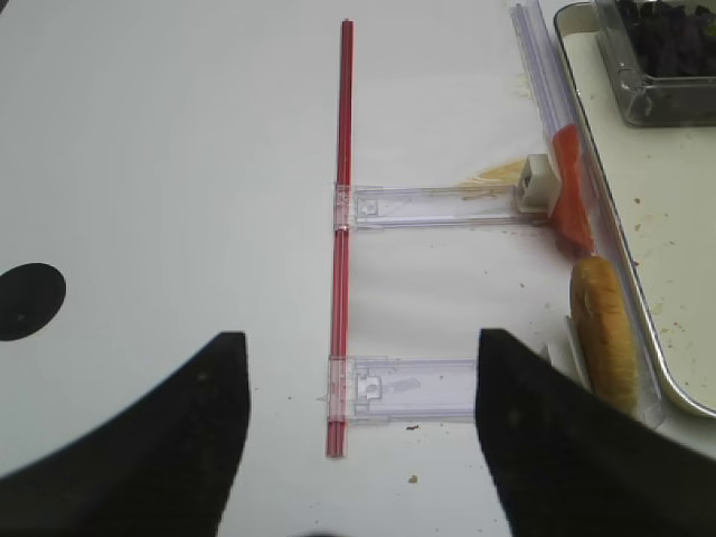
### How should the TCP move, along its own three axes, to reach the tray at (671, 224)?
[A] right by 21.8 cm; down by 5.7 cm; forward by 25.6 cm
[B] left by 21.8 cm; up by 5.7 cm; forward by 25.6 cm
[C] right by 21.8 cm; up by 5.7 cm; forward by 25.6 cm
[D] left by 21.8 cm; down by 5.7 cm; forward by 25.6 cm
[A]

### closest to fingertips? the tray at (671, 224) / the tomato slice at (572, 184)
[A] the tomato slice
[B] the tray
[A]

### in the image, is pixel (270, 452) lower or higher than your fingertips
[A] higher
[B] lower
[B]

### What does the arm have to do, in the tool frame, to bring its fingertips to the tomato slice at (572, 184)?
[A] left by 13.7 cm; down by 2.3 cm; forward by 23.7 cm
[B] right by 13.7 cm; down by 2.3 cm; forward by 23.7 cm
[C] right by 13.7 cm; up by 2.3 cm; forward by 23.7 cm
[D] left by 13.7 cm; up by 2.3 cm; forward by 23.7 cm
[B]

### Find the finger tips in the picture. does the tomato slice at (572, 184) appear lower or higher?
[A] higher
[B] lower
[A]

